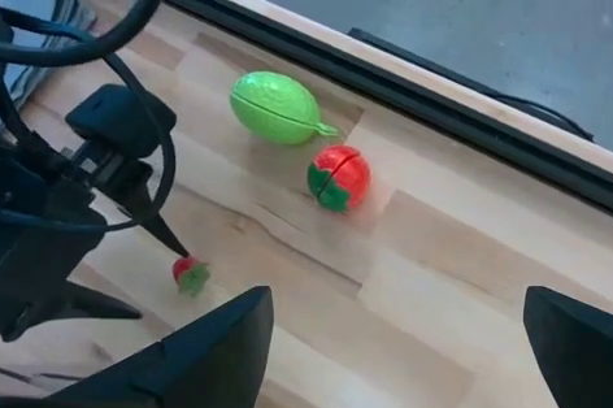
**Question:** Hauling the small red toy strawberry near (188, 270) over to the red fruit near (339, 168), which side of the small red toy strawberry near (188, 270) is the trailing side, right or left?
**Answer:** Left

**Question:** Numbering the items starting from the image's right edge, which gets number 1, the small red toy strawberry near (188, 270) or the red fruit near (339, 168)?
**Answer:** The red fruit

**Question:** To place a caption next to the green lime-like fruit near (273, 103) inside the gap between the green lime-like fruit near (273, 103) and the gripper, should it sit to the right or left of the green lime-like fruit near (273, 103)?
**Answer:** Right

